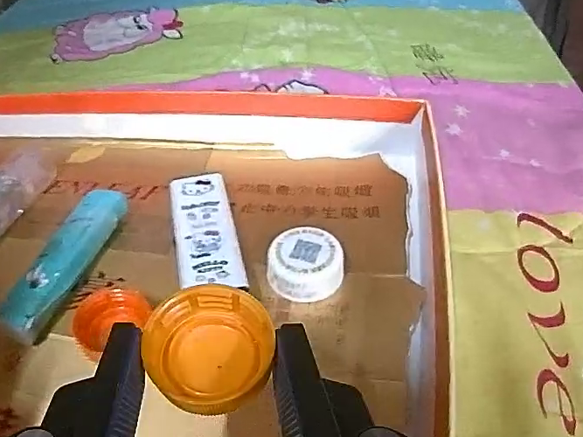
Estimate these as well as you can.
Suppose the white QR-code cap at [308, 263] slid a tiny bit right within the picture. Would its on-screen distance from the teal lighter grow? Yes
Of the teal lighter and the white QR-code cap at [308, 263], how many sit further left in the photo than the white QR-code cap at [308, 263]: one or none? One
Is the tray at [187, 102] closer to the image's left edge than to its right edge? Yes
